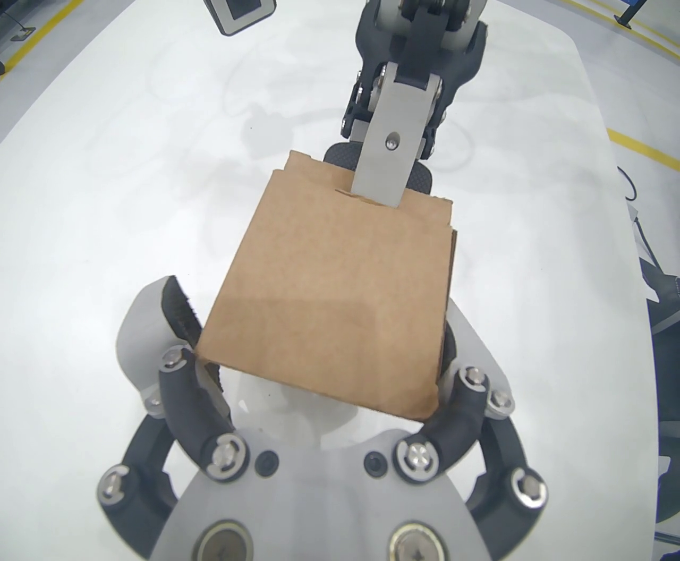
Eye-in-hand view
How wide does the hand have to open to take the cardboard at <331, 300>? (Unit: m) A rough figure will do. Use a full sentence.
The physical width of the cardboard at <331, 300> comes out to 0.08 meters.
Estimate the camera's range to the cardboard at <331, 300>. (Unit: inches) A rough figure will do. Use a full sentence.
The depth of the cardboard at <331, 300> is 4 inches.
